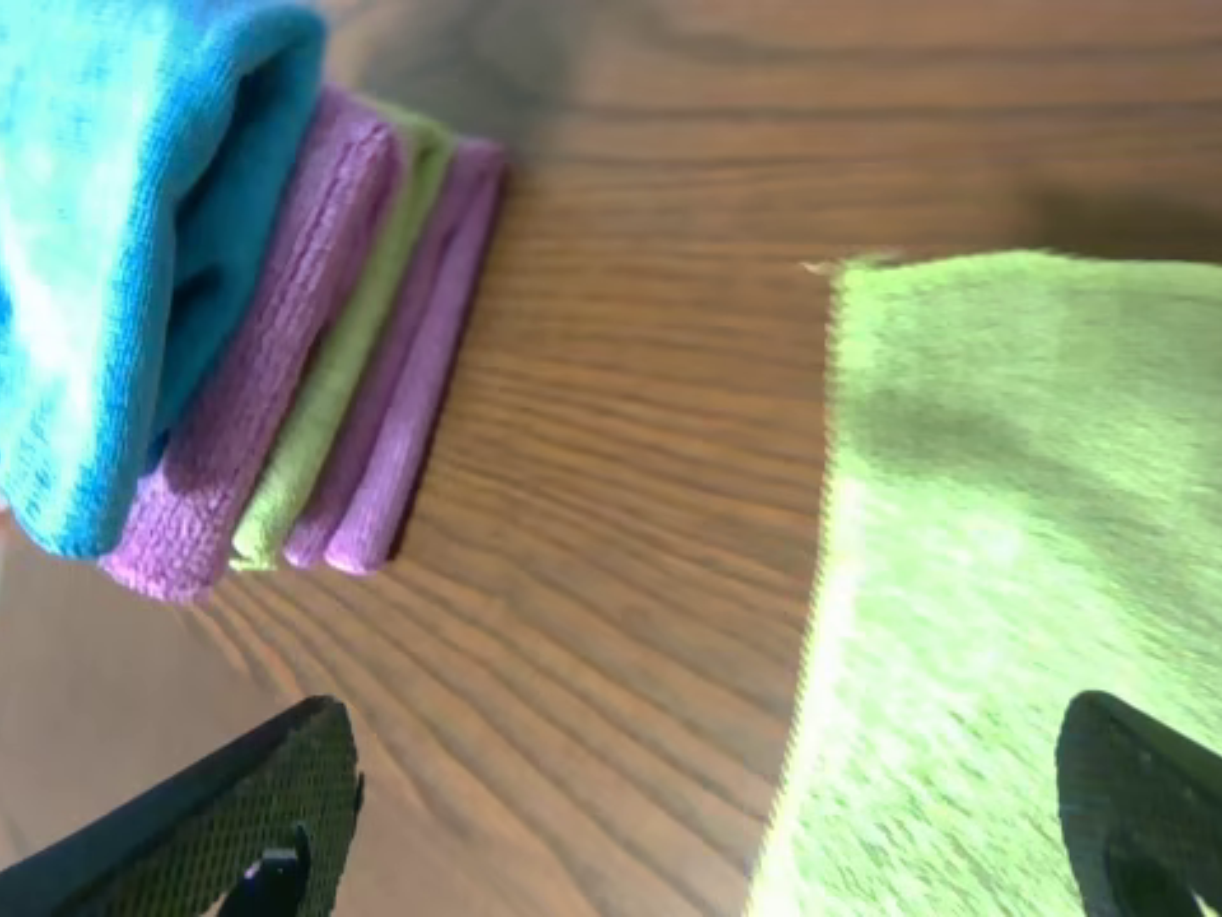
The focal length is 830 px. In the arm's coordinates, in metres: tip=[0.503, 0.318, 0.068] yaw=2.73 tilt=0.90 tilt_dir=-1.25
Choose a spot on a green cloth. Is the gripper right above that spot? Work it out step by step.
Green cloth: at (1169, 510)
Going straight down, the gripper lands at: (953, 707)
Error right in the picture: about 0.038 m
Error up in the picture: about 0.033 m
Picture right, in the arm's axes = (cos(yaw), sin(yaw)) = (cos(2.73), sin(2.73)) = (-0.916, 0.400)
Picture up, in the arm's axes = (-sin(yaw), cos(yaw)) = (-0.400, -0.916)
Move = error right * picture right + error up * picture up = 0.038 * (-0.916, 0.400) + 0.033 * (-0.400, -0.916) = (-0.048, -0.015) m
Target = tip + move = (0.503, 0.318) + (-0.048, -0.015) = (0.455, 0.303) m
Distance to move = sqrt((-0.048)^2 + (-0.015)^2) = 0.050 m
Lined up (within 0.02 m)? 0.050 >= 0.02, so no
